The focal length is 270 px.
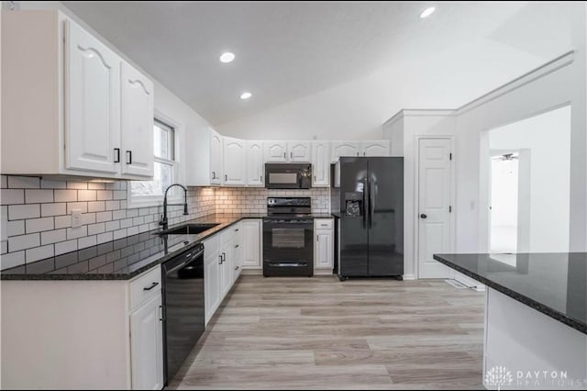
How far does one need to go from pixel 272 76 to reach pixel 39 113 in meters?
2.16

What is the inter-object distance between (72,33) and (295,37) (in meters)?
1.14

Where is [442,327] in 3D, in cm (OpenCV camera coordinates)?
(128, 113, 228)

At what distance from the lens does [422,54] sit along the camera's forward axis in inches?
65.5

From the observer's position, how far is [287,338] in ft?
6.89

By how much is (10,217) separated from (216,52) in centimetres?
161

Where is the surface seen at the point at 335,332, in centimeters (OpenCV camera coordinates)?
(34, 112, 218)

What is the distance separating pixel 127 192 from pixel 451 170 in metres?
3.65

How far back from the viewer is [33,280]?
1.07m

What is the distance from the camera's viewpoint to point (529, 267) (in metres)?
1.28

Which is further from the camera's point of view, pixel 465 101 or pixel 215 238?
pixel 465 101

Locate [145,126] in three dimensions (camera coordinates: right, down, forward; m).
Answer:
(-0.92, -0.43, 1.65)

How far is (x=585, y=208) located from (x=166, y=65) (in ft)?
10.9

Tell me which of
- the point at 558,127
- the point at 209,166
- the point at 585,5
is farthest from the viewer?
the point at 558,127

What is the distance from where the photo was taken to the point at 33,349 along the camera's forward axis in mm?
1004

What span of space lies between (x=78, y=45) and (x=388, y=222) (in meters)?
3.31

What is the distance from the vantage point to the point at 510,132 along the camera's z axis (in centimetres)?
386

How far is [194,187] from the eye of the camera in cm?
341

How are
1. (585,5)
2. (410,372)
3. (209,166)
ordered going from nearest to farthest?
1. (585,5)
2. (410,372)
3. (209,166)

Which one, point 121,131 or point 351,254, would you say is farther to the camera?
point 351,254

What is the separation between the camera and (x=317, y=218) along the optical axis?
369 cm

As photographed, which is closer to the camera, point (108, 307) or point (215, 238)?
point (108, 307)

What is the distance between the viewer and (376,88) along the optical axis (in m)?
4.24
